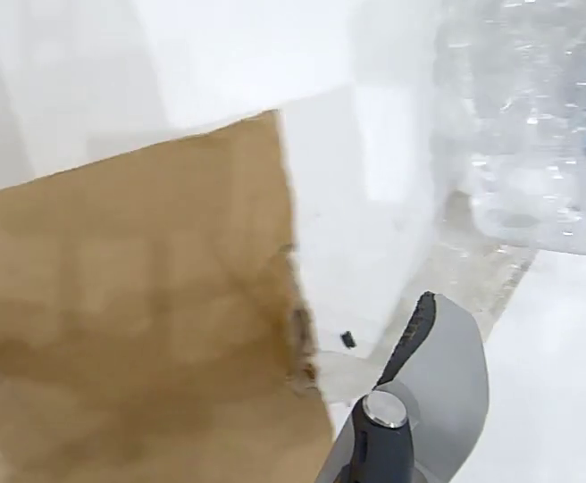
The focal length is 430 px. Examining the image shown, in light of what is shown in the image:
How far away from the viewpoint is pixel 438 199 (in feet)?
0.770

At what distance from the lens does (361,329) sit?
25.4 cm

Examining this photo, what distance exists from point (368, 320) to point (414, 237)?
2.02 inches

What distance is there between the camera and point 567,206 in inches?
6.85

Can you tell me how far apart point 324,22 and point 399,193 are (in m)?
0.091

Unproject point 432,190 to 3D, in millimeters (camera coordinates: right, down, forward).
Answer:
(67, -25, 234)

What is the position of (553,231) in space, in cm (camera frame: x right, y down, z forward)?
(9.6, -0.3, 18.2)

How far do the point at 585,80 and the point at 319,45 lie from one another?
11.1 cm

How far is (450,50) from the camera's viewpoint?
22.0 cm

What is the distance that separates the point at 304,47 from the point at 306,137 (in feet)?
0.139

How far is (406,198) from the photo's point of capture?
0.775 ft

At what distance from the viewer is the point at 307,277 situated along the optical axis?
0.821 ft

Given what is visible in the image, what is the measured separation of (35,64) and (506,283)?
0.289 m

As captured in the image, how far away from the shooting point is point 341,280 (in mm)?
249

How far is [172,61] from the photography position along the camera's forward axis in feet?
0.757

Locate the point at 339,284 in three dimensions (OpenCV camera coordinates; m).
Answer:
(0.023, 0.024, 0.250)

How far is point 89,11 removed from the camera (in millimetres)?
228

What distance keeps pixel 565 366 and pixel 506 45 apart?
0.543 feet
